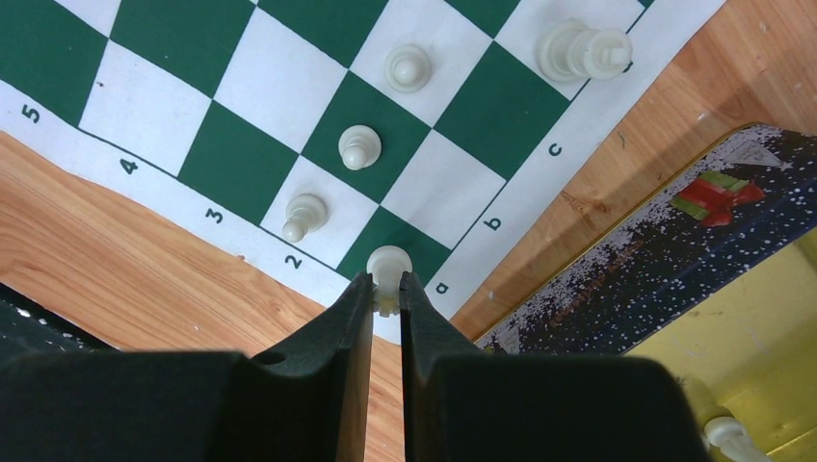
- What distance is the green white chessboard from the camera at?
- 15.8 cm.
